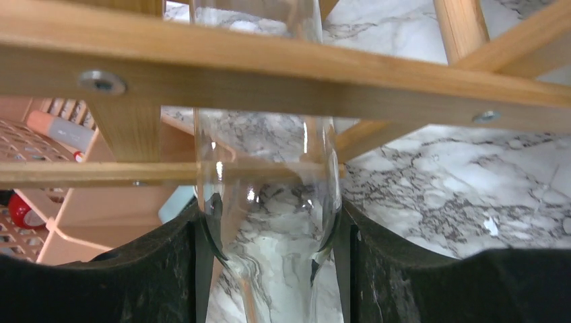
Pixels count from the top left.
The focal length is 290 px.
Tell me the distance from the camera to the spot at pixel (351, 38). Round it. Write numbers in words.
twenty-one centimetres
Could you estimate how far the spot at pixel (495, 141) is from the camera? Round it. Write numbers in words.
sixteen centimetres
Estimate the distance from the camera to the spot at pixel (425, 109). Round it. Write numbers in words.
eight centimetres
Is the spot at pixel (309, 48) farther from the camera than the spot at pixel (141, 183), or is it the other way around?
the spot at pixel (141, 183)
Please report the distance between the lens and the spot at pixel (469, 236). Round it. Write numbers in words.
sixteen centimetres
